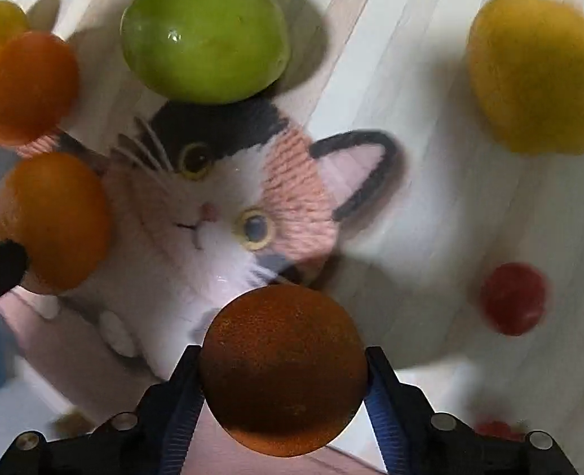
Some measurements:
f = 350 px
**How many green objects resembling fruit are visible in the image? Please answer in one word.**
One

**Find the distance between the spot at column 93, row 52 and the camera. In cm, please.**
14.9 centimetres

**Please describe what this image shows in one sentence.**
The image shows a black gripper at a dark orange, round object above a surface bearing a picture of a cat, with green, yellow, orange and red fruit-like objects placed around it.

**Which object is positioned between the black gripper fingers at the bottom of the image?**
A dark orange, round fruit-like object

**What's the depth to the spot at column 210, row 231 (cm)?**
14.0 centimetres

